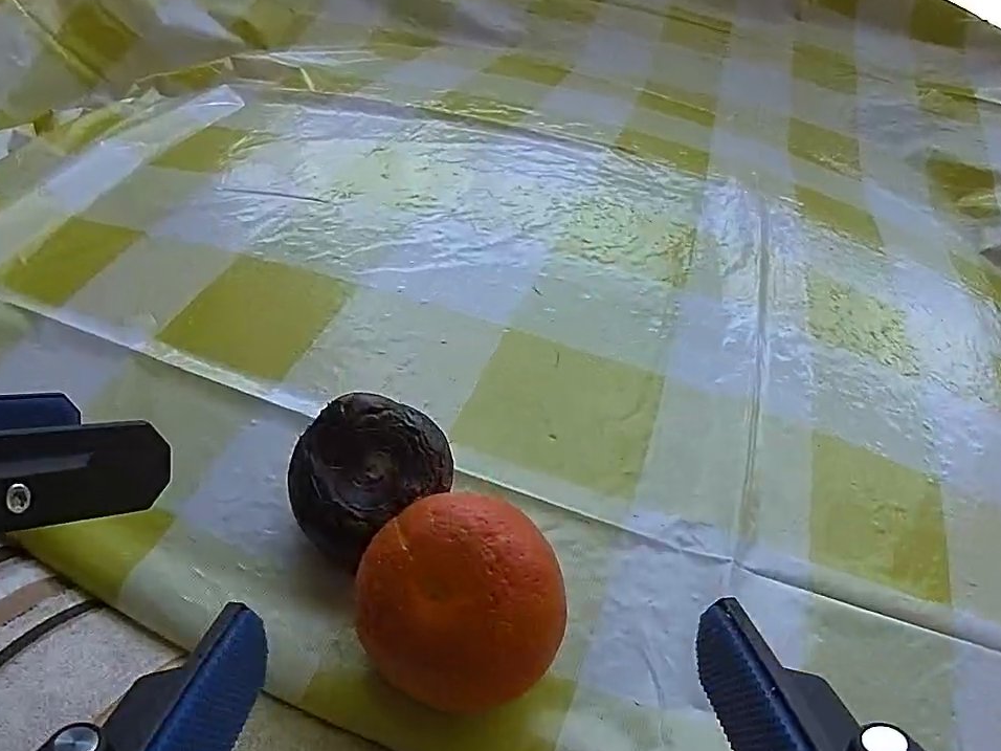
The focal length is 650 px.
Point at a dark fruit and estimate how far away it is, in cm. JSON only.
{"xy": [373, 455], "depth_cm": 15.2}
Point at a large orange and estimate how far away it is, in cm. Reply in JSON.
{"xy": [460, 578], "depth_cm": 11.7}
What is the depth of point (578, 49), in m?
0.443
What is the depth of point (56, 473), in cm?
9.7
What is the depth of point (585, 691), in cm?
14.2
